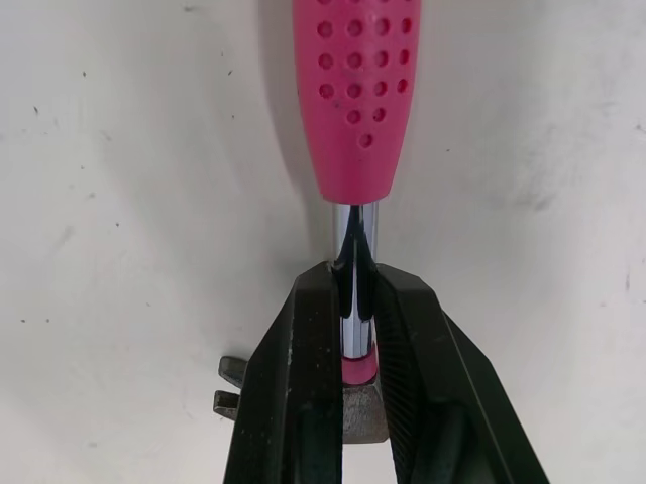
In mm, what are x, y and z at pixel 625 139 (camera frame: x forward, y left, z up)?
(92, -71, 25)

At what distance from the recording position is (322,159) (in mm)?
78

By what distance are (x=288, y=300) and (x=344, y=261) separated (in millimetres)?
21

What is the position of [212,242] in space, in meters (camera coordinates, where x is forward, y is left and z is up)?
(0.095, 0.027, 0.001)

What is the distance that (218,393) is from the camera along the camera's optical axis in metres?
0.119

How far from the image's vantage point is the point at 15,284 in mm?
96

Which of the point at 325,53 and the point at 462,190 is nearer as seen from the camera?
the point at 325,53

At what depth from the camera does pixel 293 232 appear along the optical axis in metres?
0.095

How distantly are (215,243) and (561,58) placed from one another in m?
0.086

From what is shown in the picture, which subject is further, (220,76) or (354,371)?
(354,371)

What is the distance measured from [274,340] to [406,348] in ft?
0.074

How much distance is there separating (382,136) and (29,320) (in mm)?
100

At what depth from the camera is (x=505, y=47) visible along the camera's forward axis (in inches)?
3.13

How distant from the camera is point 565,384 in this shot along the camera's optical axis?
0.131m

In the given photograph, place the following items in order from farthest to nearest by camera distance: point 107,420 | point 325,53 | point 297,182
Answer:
1. point 107,420
2. point 297,182
3. point 325,53

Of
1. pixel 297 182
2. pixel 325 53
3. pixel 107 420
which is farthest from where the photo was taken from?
pixel 107 420

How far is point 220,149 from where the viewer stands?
0.277 feet

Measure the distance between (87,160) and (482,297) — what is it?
0.103 metres

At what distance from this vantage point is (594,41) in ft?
0.265

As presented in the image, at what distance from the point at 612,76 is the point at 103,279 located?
0.415ft

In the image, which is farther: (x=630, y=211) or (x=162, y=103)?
(x=630, y=211)

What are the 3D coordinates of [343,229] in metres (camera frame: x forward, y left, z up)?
(0.089, -0.004, 0.003)

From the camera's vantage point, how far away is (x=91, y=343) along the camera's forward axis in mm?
107
